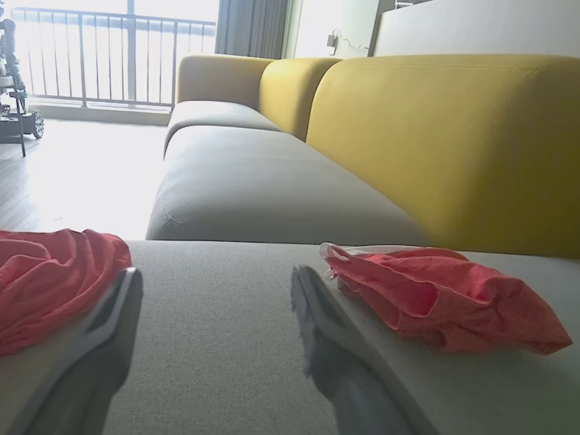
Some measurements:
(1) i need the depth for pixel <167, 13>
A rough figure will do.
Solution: 3.63 m
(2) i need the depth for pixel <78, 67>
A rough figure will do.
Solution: 3.56 m
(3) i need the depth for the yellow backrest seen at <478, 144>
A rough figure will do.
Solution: 0.80 m
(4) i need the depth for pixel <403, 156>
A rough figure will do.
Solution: 1.03 m
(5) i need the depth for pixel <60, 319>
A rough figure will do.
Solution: 0.30 m
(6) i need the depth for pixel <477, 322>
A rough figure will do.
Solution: 0.34 m
